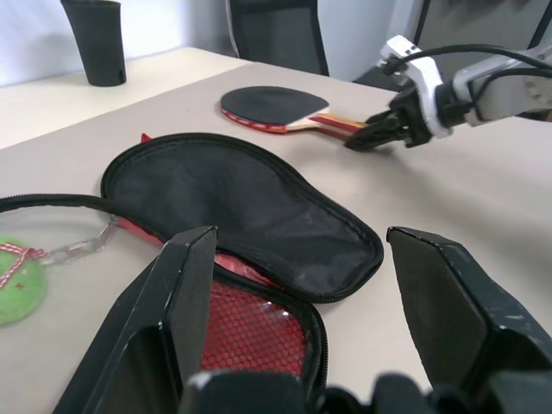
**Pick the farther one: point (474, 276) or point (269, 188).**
point (269, 188)

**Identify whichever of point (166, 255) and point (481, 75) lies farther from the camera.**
point (481, 75)

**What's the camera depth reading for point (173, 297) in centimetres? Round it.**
6 centimetres

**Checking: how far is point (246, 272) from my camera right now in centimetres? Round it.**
23 centimetres

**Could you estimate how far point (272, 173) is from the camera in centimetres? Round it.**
36 centimetres

